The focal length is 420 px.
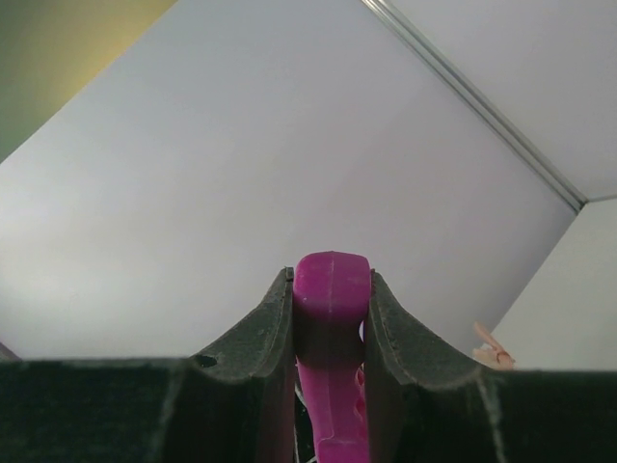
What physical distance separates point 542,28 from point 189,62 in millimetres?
657

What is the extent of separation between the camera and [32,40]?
73.26 inches

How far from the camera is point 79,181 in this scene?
0.812m

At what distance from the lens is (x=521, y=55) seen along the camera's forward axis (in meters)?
0.746

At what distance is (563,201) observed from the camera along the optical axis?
94.2 cm

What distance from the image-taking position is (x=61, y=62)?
187.4cm

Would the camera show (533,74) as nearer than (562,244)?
Yes

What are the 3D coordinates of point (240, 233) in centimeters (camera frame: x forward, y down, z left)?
(84.7, 0.5, 13.4)

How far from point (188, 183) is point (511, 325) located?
0.695 metres

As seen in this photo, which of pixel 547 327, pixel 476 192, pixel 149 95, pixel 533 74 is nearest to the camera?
pixel 547 327

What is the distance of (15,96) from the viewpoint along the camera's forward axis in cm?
185.3

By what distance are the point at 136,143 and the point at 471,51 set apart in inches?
27.48

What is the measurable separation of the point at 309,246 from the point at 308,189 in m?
0.118

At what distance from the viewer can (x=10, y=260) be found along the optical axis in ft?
2.597

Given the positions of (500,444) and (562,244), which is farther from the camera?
(562,244)

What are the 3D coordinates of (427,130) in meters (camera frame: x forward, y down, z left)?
(0.909, -0.224, -0.266)

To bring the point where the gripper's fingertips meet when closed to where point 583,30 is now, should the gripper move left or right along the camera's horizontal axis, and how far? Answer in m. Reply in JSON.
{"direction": "right", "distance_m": 0.425}

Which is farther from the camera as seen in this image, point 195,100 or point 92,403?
point 195,100

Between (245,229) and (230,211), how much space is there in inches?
1.77

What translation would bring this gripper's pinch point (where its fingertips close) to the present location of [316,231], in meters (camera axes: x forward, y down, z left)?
(0.718, -0.016, -0.009)

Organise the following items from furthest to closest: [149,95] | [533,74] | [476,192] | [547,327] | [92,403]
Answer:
[476,192] > [149,95] > [533,74] > [547,327] > [92,403]

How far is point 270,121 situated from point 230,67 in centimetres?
13.4

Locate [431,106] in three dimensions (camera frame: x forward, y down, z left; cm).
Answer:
(91.2, -27.9, -27.6)

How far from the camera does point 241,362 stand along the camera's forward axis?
0.249 feet

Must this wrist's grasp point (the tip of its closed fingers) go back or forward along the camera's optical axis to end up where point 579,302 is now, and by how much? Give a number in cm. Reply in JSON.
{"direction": "forward", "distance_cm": 52.5}

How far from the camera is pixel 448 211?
90.7 cm

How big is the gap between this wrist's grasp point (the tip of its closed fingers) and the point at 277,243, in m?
0.710
